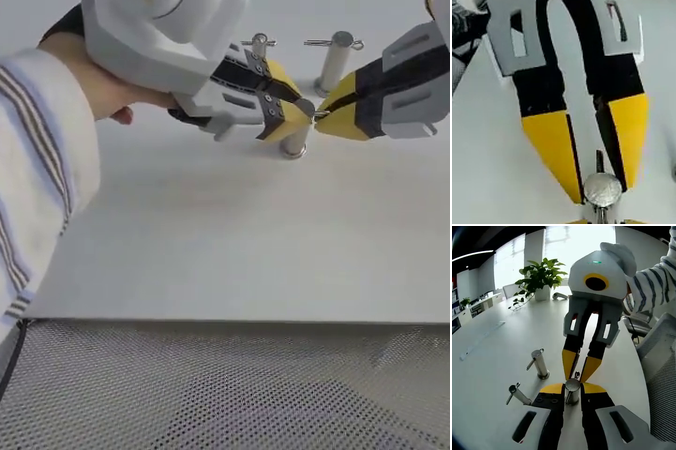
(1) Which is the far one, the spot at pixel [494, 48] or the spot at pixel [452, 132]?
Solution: The spot at pixel [452, 132].
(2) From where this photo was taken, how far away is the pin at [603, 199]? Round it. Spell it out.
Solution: Eleven centimetres.
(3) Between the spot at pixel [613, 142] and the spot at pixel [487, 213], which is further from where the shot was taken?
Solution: The spot at pixel [487, 213].
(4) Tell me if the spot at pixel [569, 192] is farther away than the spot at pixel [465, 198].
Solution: No.
